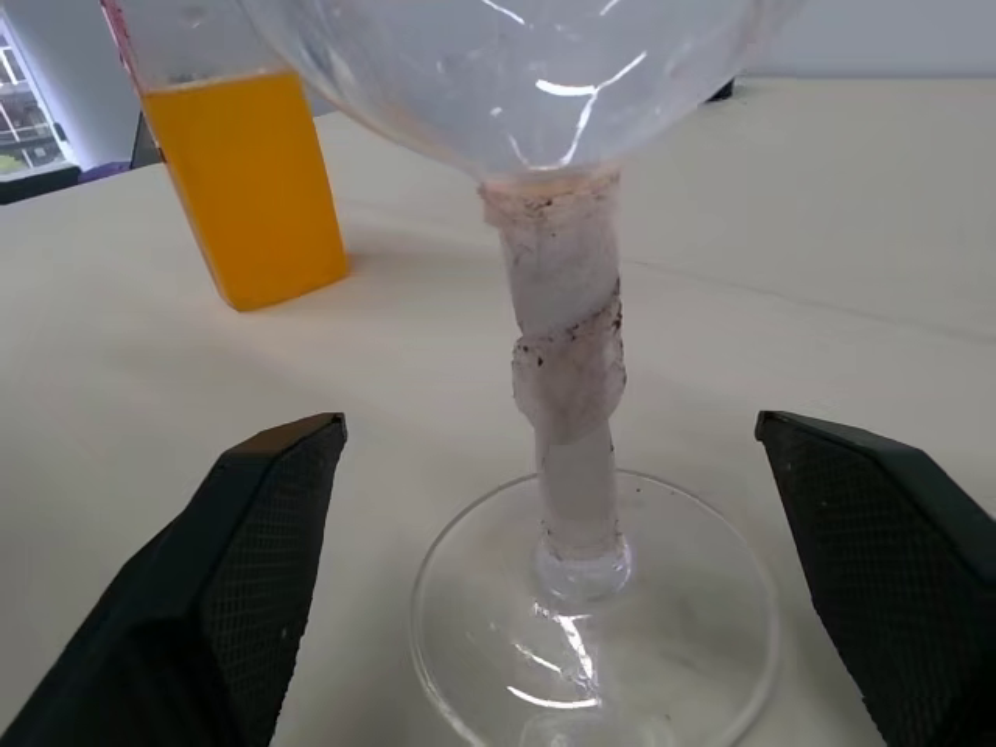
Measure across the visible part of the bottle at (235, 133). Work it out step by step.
Real span ≈ 5.5 cm
Opposite edges: (167, 161), (307, 104)
Apparent span = √((307 - 167)² + (161 - 104)²) = 151 px
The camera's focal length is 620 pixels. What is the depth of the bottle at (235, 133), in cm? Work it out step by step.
Depth = focal length · real span / apparent span = 620 · 5.5 / 151 = 22.6 cm
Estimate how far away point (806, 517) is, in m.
0.09
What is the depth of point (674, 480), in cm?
12.9
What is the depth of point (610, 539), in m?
0.11
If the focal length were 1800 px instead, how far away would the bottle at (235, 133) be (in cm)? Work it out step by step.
Depth = focal length · real span / apparent span = 1800 · 5.5 / 151 = 65.6 cm
